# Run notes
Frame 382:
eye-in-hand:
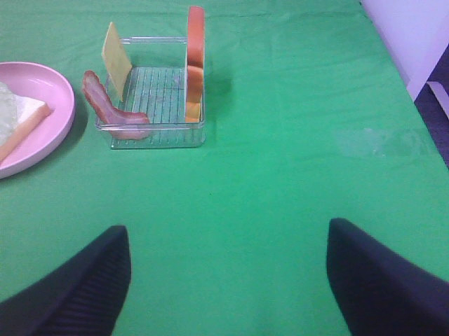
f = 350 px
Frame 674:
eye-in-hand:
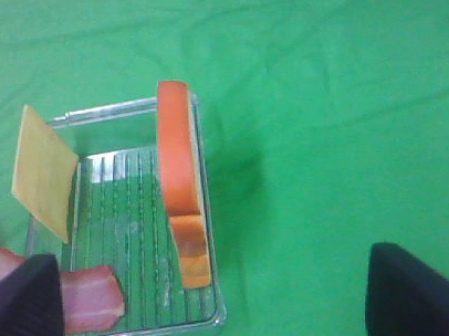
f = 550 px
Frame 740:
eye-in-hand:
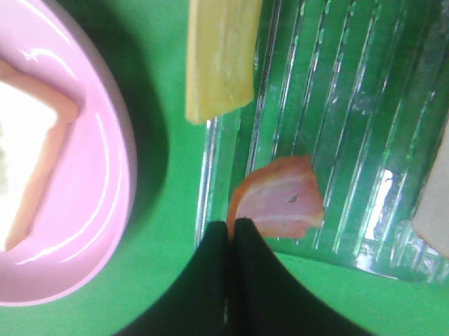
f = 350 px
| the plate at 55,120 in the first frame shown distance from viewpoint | 47.1 cm |
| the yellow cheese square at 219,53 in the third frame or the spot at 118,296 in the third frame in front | The yellow cheese square at 219,53 in the third frame |
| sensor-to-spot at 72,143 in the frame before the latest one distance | 49.6 cm |
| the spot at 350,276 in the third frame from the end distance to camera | 10.3 cm |
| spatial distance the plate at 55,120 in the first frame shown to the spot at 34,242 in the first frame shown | 17.4 cm |
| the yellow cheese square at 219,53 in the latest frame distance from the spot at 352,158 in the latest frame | 10.5 cm |
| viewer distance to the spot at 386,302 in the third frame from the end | 8.3 cm |
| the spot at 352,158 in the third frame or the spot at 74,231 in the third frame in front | The spot at 352,158 in the third frame |
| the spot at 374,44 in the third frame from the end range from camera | 62.4 cm |
